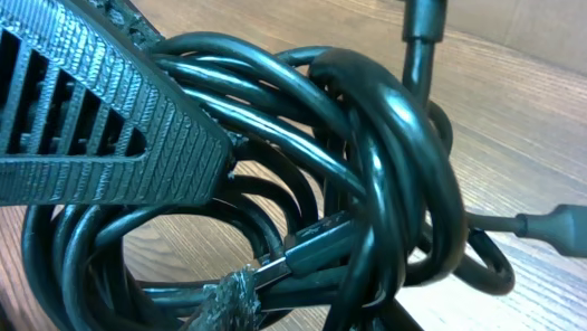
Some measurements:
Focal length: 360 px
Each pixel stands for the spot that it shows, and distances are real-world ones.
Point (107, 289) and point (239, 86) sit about 6.3 cm from each other.
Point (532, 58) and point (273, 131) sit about 57.8 cm from each other.
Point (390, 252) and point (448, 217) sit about 1.3 cm from each other.
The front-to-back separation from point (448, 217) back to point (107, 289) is 2.7 cm.
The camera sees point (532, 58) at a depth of 50.5 cm.
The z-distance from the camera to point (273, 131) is 7.3 cm.
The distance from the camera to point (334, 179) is 7.5 cm.
